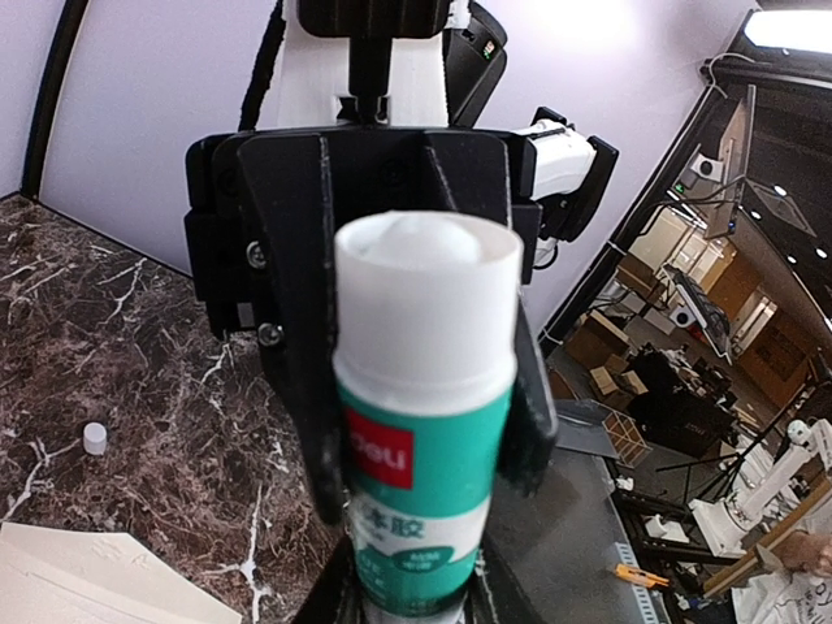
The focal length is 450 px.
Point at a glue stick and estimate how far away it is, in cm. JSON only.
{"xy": [429, 280], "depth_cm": 4.3}
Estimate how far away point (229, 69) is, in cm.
56.5
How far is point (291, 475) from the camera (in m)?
0.465
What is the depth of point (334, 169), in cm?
10.4
